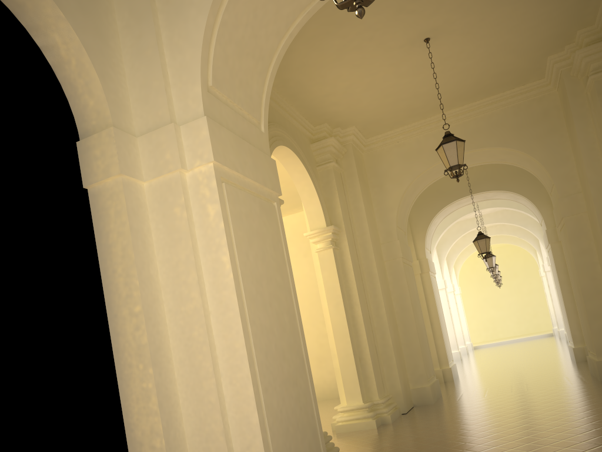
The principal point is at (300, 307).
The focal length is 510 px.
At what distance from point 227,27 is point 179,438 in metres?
3.88

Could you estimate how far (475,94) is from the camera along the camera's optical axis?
37.1 feet

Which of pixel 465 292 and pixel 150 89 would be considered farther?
pixel 465 292

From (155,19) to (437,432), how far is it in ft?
23.7

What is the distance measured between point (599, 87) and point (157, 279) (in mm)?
9025

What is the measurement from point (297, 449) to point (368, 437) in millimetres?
4735

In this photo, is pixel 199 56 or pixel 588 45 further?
pixel 588 45

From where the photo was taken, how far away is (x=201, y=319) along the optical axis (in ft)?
14.9

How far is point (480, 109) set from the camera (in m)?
11.7

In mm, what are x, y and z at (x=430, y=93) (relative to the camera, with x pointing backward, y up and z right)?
(-10833, 4518, 2715)

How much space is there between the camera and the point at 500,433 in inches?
307

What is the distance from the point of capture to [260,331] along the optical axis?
4.81 meters

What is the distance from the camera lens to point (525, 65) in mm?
10413

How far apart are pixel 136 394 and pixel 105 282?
103cm

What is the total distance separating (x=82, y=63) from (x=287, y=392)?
3.51m

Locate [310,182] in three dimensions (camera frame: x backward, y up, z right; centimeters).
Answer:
(-1065, 260, 20)

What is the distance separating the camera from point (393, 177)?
12.6 m

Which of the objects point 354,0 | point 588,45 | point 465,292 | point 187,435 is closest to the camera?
point 354,0

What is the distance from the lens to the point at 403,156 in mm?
12508

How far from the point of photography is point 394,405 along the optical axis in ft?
36.8

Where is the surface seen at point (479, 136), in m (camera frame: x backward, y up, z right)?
(-11.84, 3.95, 4.10)

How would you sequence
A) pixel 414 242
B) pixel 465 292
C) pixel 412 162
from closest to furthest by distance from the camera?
1. pixel 412 162
2. pixel 414 242
3. pixel 465 292

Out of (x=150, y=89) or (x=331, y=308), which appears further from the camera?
(x=331, y=308)
